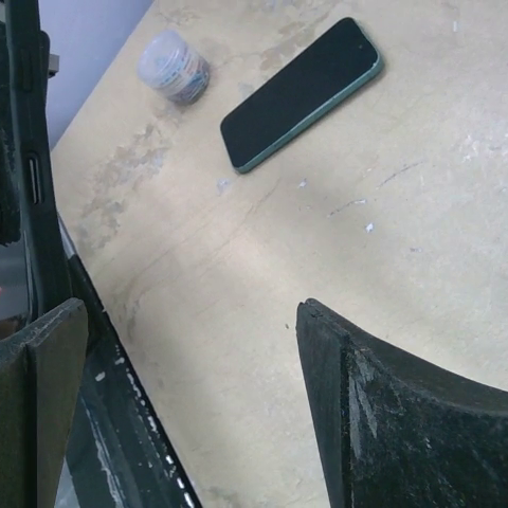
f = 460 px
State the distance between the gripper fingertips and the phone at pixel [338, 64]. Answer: Around 30.3 centimeters, I'd say.
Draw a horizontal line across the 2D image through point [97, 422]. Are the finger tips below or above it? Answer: In the 2D image, the finger tips are above point [97, 422].
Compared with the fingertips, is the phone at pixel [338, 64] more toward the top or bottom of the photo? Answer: The phone at pixel [338, 64] is nearer the top of the photo than the fingertips.
